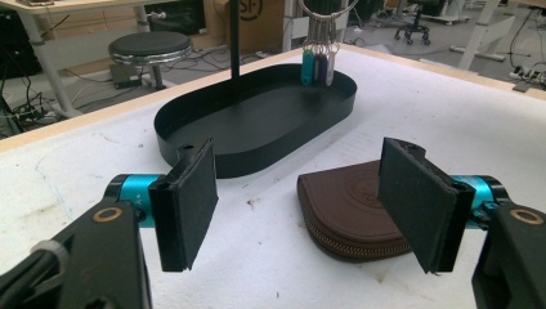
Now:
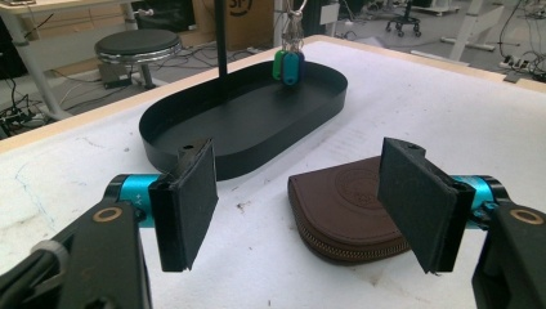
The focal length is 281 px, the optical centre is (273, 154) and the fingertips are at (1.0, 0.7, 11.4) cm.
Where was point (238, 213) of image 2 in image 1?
[248, 209]
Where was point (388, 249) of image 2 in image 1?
[394, 247]
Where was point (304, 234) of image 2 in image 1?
[313, 231]
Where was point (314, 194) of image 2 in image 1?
[323, 193]
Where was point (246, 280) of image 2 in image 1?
[256, 272]
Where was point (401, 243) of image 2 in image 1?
[406, 243]
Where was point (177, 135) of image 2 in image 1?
[190, 133]
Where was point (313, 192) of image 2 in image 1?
[322, 191]
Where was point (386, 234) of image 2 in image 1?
[393, 233]
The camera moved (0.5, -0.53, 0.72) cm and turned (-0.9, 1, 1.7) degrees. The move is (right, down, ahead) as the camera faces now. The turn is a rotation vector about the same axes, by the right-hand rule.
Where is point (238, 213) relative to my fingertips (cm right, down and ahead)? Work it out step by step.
In image 1: (248, 209)
Lens distortion: small
Corrected for the turn = (248, 209) rotated by (0.9, -1, -1.7) degrees = (245, 205)
Shift in y = 205 - 213 = -8 px, too small to triangulate
Depth by eye ≈ 23.9 cm
Right of the camera = (x - centre x) · depth / focal length = (238 - 273) · 23.9 / 281 = -3.0 cm
Down from the camera = (y - centre y) · depth / focal length = (213 - 154) · 23.9 / 281 = 5.0 cm
From the fingertips = (right, down, depth) - fingertips = (-3.0, 5.0, 23.9) - (1.0, 0.7, 11.4) = (-4.0, 4.3, 12.5) cm
Is that point where the fingertips would close? no
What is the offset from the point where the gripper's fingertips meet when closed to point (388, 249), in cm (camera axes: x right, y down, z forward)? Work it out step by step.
In image 1: (394, 247)
Lens distortion: small
Corrected for the turn = (394, 247) rotated by (0.9, -1, -1.7) degrees = (390, 238)
Shift in y = 238 - 249 = -11 px
Pixels from centre = 238 - 154 = 84 px
Depth = (focal length · move down - pixels from centre · move ahead) / shift = (281 · (-0.53) - 84 · 0.72) / (-11) = (-148.93 - 60.48) / (-11) = -209.41 / (-11) = 19.0 cm
Right of the camera = (x - centre x) · depth / focal length = (388 - 273) · 19.0 / 281 = 7.8 cm
Down from the camera = (y - centre y) · depth / focal length = (249 - 154) · 19.0 / 281 = 6.4 cm
From the fingertips = (right, down, depth) - fingertips = (7.8, 6.4, 19.0) - (1.0, 0.7, 11.4) = (6.8, 5.7, 7.6) cm
Is that point where the fingertips would close? no
